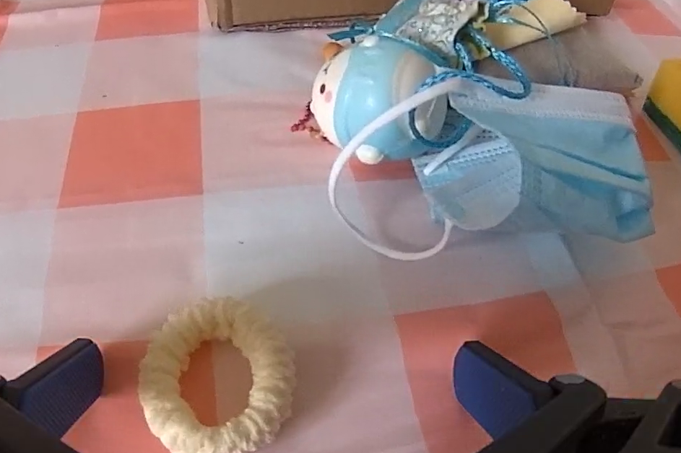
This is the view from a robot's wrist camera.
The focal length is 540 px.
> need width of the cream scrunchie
4.2 centimeters
